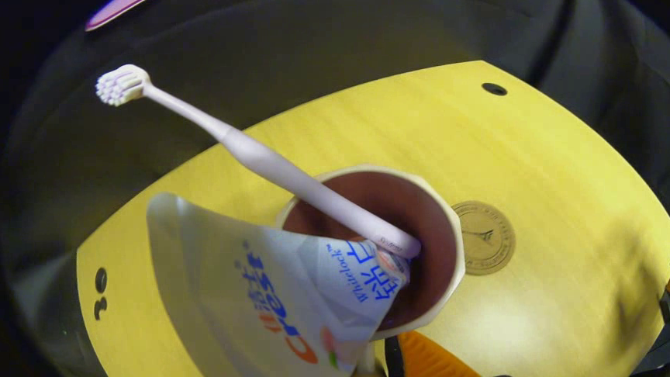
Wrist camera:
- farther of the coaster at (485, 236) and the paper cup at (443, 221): The coaster.
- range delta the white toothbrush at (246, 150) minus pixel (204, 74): -17 cm.
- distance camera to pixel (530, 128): 31 cm.
